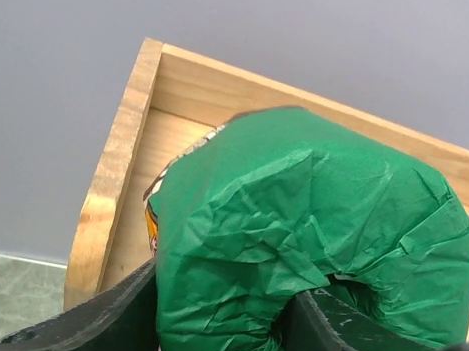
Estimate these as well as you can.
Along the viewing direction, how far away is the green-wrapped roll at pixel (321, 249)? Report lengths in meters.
0.107 metres
